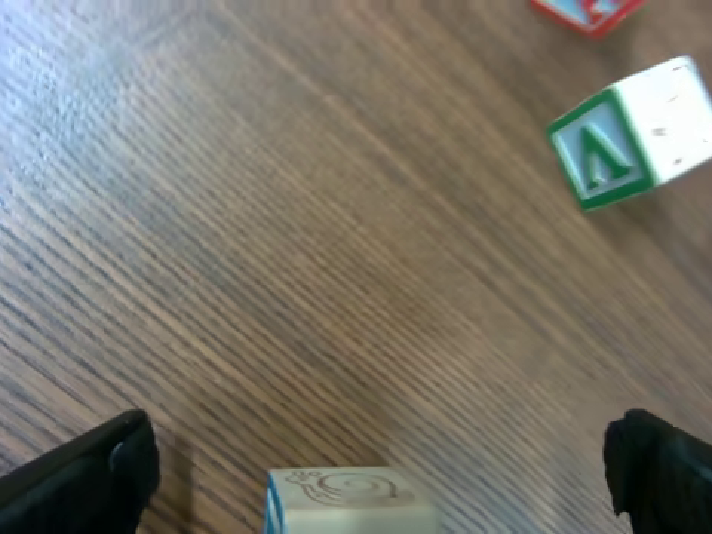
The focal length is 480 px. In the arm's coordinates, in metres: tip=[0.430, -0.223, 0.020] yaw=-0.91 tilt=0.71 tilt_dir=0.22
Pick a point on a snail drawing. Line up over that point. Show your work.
Snail drawing: at (352, 502)
Spot straight below the gripper: (349, 420)
Gap right in the image ≈ -0.006 m
Gap up in the image ≈ -0.011 m
Image right, in the arm's axes = (cos(yaw), sin(yaw)) = (cos(-0.91), sin(-0.91)) = (0.614, -0.790)
Image up, in the arm's axes = (-sin(yaw), cos(yaw)) = (0.790, 0.614)
Move = gap right * image right + gap up * image up = -0.006 * (0.614, -0.790) + (-0.011) * (0.790, 0.614) = (-0.012, -0.002) m
New position = tip + move = (0.430, -0.223) + (-0.012, -0.002) = (0.418, -0.225) m
Distance to move = sqrt((-0.012)^2 + (-0.002)^2) = 0.012 m
Already lined up (within 0.02 m)? 0.012 < 0.02, so yes
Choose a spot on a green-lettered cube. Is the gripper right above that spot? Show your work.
Green-lettered cube: at (638, 132)
Spot straight below the gripper: (349, 420)
Gap right in the image ≈ 0.067 m
Gap up in the image ≈ 0.073 m
Image right, in the arm's axes = (cos(yaw), sin(yaw)) = (cos(-0.91), sin(-0.91)) = (0.614, -0.790)
Image up, in the arm's axes = (-sin(yaw), cos(yaw)) = (0.790, 0.614)
Move = gap right * image right + gap up * image up = 0.067 * (0.614, -0.790) + 0.073 * (0.790, 0.614) = (0.099, -0.008) m
New position = tip + move = (0.430, -0.223) + (0.099, -0.008) = (0.529, -0.231) m
Distance to move = sqrt(0.099^2 + (-0.008)^2) = 0.099 m
Lined up (within 0.02 m)? 0.099 >= 0.02, so no
